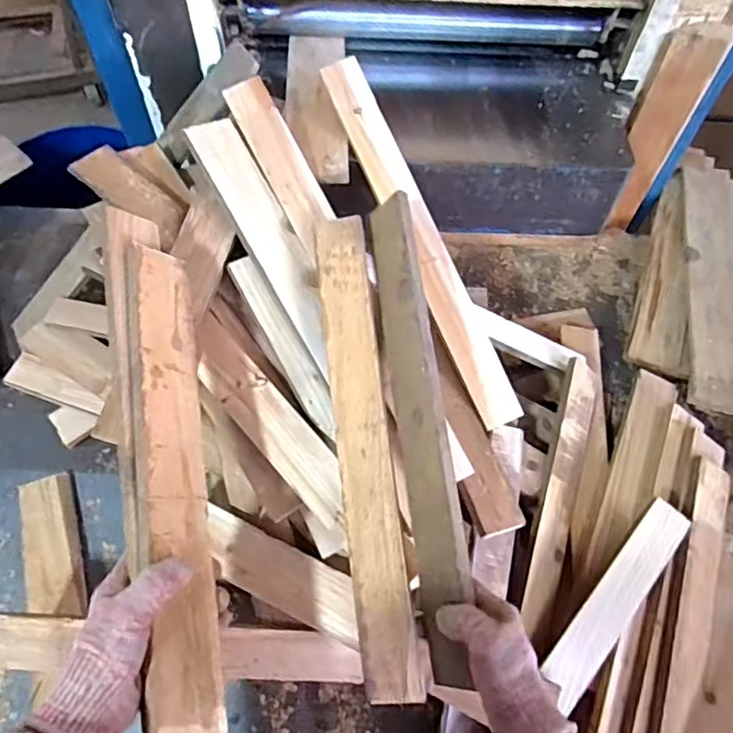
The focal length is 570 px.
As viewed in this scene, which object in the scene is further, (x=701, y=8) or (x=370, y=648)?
(x=701, y=8)

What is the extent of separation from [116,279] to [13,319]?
1.473 ft

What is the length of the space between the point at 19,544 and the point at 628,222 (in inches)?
41.05

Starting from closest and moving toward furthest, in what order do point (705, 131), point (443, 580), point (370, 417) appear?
point (443, 580), point (370, 417), point (705, 131)

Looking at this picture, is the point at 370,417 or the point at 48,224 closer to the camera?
the point at 370,417

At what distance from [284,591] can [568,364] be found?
456mm

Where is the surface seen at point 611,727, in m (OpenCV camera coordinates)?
(0.247, 0.365, 0.573)

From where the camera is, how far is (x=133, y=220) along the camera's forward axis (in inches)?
22.74

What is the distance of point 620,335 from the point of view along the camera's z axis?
885mm

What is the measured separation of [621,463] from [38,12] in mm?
2534

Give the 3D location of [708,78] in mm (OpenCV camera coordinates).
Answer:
(462, -390, 767)

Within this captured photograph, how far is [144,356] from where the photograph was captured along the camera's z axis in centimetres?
51.4

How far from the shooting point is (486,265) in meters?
0.959

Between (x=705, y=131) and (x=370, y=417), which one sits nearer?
(x=370, y=417)

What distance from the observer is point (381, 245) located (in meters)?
0.634

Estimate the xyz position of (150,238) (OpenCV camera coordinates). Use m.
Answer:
(-0.221, -0.131, 0.581)

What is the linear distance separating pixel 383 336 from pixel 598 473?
1.124ft

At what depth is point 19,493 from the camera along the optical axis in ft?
2.349

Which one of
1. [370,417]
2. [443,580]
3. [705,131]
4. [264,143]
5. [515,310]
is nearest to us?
[443,580]

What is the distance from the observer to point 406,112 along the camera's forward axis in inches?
29.27

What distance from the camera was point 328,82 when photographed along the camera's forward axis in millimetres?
703

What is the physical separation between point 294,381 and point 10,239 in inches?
25.93

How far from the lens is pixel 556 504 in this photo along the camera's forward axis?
2.234ft
